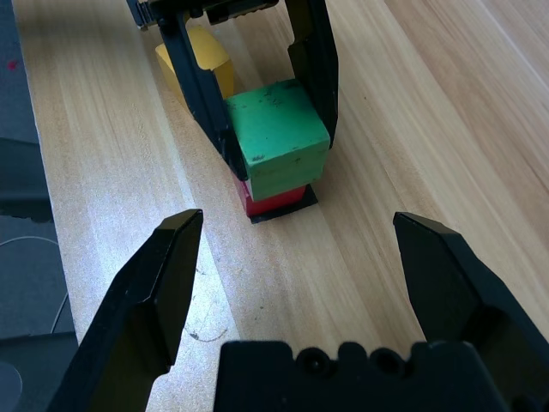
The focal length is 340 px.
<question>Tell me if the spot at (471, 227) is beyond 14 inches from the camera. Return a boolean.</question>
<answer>false</answer>
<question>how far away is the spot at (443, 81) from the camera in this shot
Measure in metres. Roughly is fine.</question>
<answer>0.28 metres</answer>
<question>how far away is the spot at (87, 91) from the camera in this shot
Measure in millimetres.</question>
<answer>258 millimetres</answer>
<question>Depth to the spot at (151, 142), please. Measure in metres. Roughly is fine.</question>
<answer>0.25 metres</answer>
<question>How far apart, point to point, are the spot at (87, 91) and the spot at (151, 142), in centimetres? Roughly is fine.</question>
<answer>7 centimetres</answer>
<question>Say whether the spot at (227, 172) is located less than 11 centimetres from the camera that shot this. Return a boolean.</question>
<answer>false</answer>
